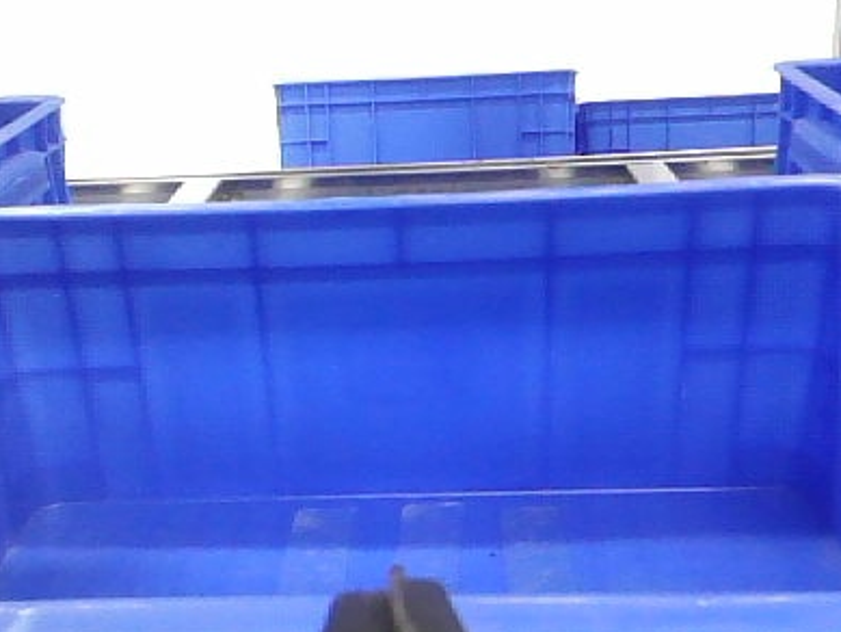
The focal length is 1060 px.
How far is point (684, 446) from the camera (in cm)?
52.3
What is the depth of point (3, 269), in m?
0.51
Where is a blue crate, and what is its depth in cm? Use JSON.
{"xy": [450, 117], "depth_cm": 144.3}
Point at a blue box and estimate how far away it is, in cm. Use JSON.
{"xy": [738, 120], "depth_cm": 168.2}
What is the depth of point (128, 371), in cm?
52.3
